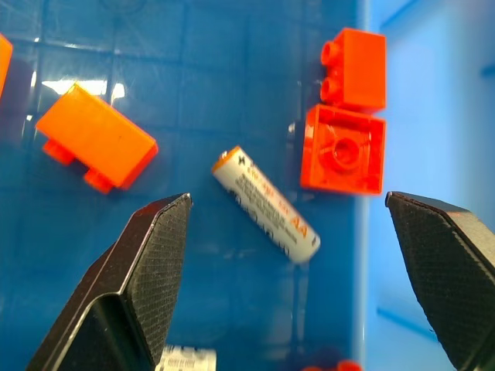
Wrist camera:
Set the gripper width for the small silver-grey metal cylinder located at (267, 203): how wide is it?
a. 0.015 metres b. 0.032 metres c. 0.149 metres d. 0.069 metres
a. 0.015 metres

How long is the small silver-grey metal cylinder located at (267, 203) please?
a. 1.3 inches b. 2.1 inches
b. 2.1 inches

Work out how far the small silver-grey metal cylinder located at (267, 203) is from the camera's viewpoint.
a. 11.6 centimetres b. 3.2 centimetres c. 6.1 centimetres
a. 11.6 centimetres

